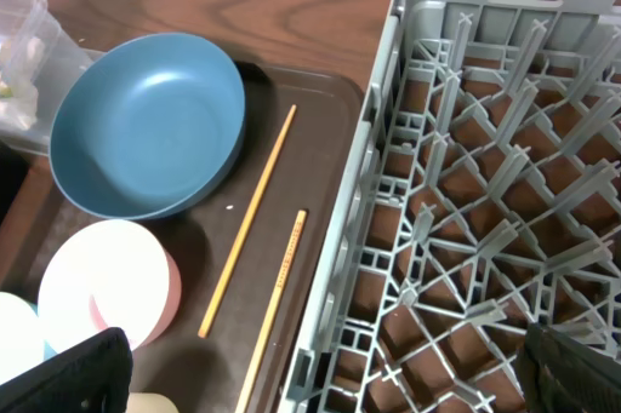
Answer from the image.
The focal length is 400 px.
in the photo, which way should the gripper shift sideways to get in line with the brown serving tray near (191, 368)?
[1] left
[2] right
1
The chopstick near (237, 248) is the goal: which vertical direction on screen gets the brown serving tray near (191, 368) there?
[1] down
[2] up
2
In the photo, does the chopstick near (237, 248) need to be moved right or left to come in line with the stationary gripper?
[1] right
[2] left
1
